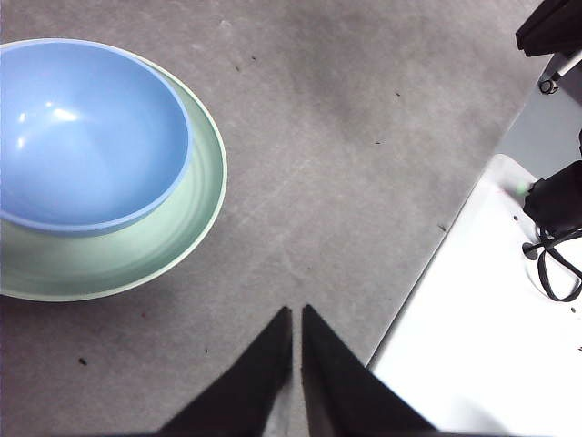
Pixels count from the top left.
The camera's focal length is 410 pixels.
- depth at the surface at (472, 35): 22.7 inches
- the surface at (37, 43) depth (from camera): 9.9 inches
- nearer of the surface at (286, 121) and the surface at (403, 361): the surface at (403, 361)
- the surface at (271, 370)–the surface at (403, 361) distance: 11.0 inches
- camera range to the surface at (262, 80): 15.7 inches
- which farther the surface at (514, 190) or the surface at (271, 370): the surface at (514, 190)
